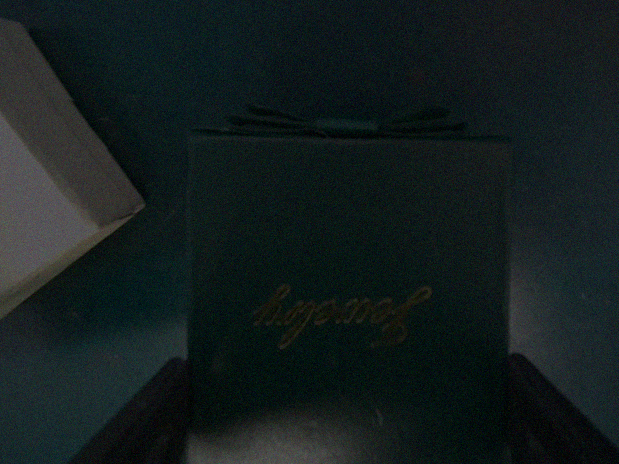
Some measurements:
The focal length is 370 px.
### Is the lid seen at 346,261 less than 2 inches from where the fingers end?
Yes

